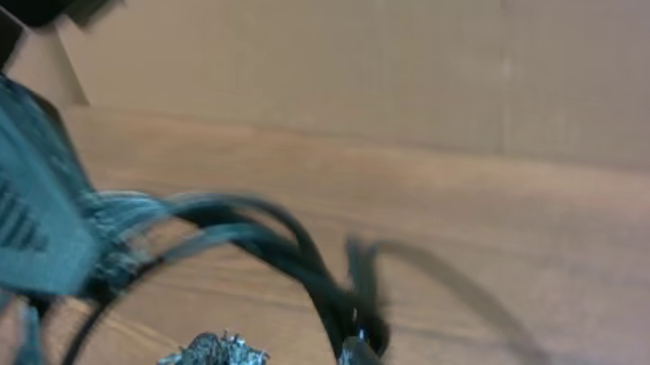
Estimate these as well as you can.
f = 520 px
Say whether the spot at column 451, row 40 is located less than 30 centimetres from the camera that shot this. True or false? false
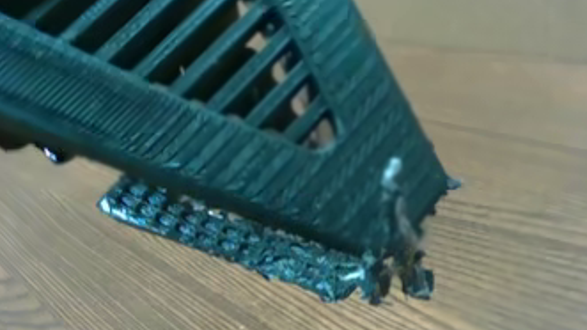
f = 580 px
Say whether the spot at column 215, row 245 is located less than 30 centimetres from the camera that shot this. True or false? true
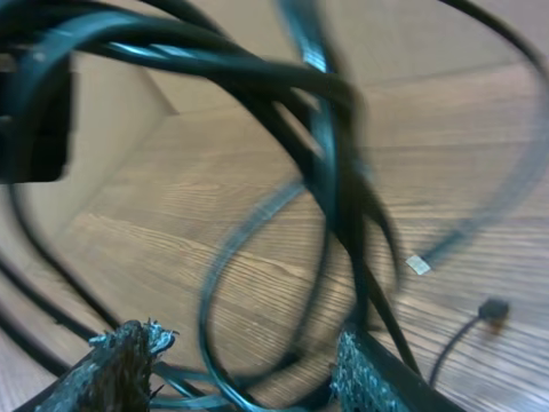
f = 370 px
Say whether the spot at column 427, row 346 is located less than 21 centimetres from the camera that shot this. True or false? false
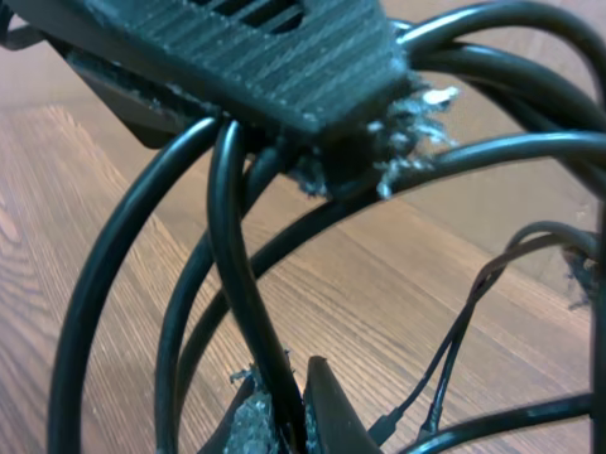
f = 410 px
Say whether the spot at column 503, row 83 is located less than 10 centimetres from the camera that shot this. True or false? true
